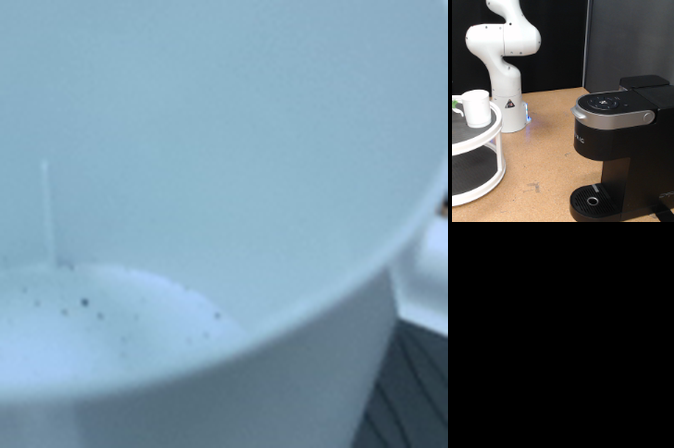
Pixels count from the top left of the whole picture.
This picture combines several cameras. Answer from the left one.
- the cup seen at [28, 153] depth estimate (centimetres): 13.6
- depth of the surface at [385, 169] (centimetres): 10.0
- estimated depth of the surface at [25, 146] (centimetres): 13.5
